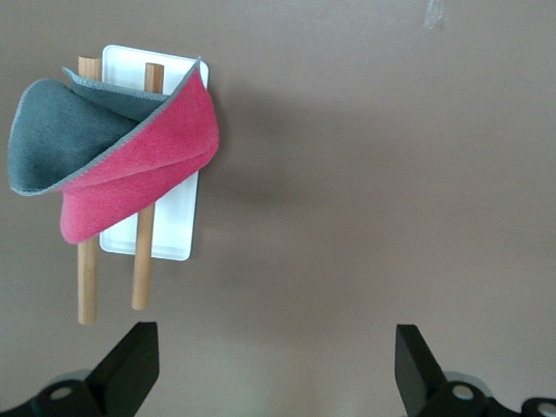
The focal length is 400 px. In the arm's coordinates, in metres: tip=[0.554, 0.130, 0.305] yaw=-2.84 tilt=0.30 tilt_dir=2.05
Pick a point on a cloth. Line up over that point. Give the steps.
Cloth: pixel (114, 159)
Spot straight below the gripper: (279, 130)
Error right in the image ≈ -0.125 m
Error up in the image ≈ 0.021 m (measured parallel to the ground, though from here the point appears below the landing spot)
Image right, in the arm's axes = (cos(yaw), sin(yaw)) = (cos(-2.84), sin(-2.84)) = (-0.955, -0.297)
Image up, in the arm's axes = (-sin(yaw), cos(yaw)) = (0.297, -0.955)
Move = error right × image right + error up × image up = -0.125 × (-0.955, -0.297) + 0.021 × (0.297, -0.955) = (0.126, 0.017) m
New position = tip + move = (0.554, 0.130) + (0.126, 0.017) = (0.680, 0.147) m
Length of the move = √(0.126² + 0.017²) = 0.127 m
Already lined up (within 0.02 m)? 0.127 ≥ 0.02, so no
